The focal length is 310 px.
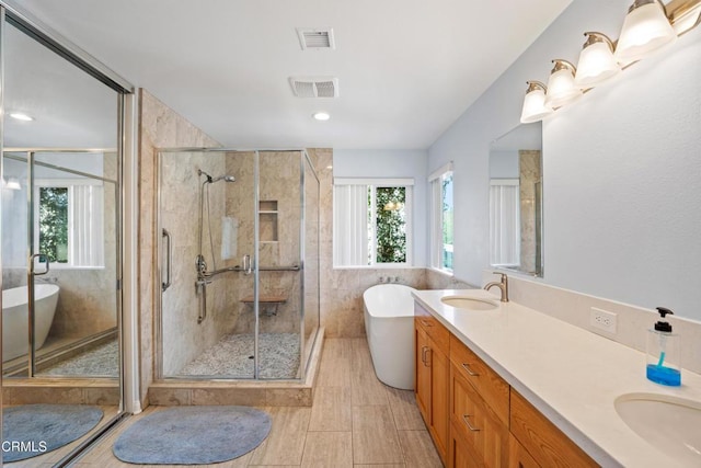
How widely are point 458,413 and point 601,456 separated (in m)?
0.95

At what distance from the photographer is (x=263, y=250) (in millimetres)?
3143

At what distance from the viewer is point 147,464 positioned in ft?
6.02

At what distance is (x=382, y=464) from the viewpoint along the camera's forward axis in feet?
6.03

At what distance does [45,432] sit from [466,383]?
2.39m

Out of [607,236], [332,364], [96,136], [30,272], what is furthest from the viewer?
[332,364]

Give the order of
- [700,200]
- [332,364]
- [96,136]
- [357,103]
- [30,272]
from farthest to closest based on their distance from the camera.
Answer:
[332,364]
[357,103]
[96,136]
[30,272]
[700,200]

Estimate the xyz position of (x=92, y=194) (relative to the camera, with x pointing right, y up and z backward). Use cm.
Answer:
(-173, 26, -205)

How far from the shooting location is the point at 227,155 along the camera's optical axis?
2852 mm

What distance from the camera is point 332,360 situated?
3.39m

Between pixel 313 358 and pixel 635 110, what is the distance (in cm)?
300

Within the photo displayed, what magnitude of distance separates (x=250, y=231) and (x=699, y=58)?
9.45ft

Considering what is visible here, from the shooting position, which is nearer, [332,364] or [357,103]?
[357,103]

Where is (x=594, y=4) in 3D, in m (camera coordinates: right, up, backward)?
(1.12, 1.05, -1.40)

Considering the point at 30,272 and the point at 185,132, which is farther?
the point at 185,132

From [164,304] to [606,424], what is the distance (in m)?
2.96

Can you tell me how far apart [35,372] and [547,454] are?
94.9 inches

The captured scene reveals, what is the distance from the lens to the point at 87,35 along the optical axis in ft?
5.87

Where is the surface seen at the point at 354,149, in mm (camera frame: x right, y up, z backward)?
(53, 1160, -4207)

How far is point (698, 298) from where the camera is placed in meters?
1.01

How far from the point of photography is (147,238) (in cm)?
248

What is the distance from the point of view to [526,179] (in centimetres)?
196
